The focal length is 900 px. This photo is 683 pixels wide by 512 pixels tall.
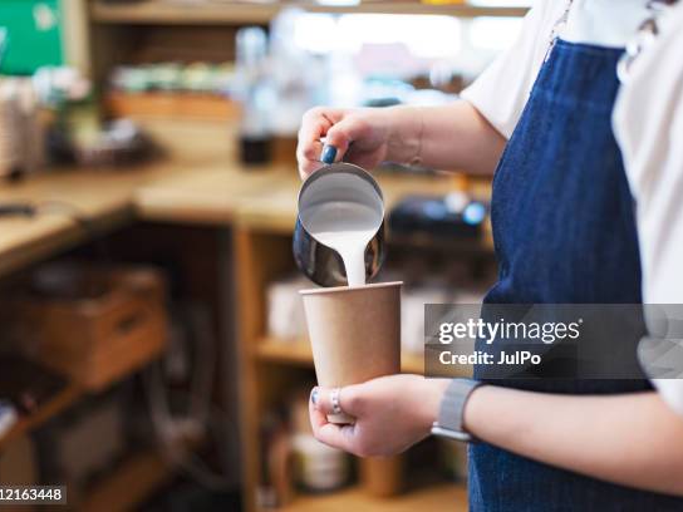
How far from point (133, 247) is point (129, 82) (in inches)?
18.2

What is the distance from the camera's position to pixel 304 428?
80.0 inches

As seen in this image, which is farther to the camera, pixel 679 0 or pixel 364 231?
pixel 364 231

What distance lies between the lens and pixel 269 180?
206 cm

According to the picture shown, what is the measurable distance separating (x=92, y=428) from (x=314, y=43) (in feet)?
3.68

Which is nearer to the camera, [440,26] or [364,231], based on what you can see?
[364,231]

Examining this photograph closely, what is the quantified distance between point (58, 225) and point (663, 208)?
1.38 metres

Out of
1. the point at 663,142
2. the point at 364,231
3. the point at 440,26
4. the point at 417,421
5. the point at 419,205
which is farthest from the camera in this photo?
the point at 440,26

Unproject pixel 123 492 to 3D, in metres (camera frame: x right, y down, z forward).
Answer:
(-0.56, 0.61, 2.31)

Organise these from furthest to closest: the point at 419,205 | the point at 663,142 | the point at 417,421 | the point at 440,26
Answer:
the point at 440,26 → the point at 419,205 → the point at 417,421 → the point at 663,142

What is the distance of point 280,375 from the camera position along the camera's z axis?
2.08 meters

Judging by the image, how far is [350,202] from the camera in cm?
95

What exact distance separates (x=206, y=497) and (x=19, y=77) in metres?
1.25

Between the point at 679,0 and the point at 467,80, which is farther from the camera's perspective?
the point at 467,80

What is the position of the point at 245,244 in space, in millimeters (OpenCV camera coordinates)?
(-203, -25, 1904)

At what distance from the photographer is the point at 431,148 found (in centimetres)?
104

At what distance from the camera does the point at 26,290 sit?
7.14ft

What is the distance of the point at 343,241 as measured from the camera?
0.95 m

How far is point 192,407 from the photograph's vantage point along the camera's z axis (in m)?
2.59

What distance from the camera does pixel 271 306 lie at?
195cm

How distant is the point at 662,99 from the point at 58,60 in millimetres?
2084

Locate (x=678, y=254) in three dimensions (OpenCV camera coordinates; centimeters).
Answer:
(24, 0, 62)

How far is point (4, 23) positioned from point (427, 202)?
4.49 ft
